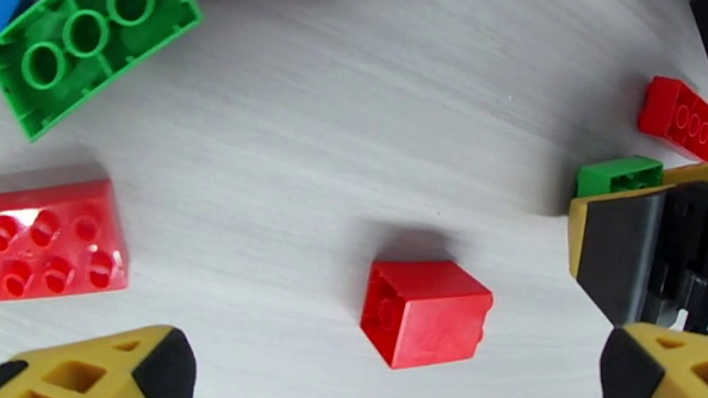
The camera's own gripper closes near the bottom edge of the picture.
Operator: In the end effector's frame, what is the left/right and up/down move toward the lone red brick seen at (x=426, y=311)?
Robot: right: 1.4cm and down: 5.2cm
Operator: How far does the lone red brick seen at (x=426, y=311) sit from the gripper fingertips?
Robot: ~8.3cm
